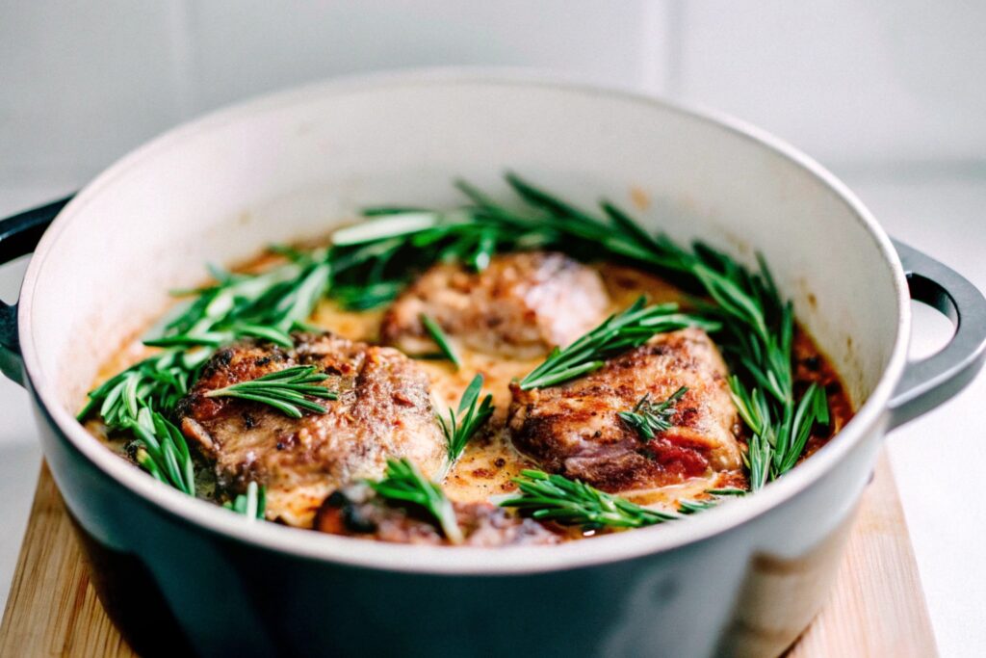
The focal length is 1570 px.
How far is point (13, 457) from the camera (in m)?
0.608
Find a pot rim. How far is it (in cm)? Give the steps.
Location: (466, 558)
Edges: (25, 364), (901, 371)
Apparent size = √((901 - 25)² + (371 - 364)²) = 876 px
True size ≈ 24.5 cm
Depth = focal length × true size / apparent size = 1570 × 24.5 / 876 = 43.9 cm
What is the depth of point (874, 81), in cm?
68.7
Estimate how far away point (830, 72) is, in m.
0.685
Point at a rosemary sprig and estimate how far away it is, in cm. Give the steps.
Location: (729, 306)
Edges: (509, 173), (826, 422)
Apparent size = √((826 - 509)² + (422 - 173)²) = 403 px
True size ≈ 15.0 cm
Depth = focal length × true size / apparent size = 1570 × 15.0 / 403 = 58.4 cm
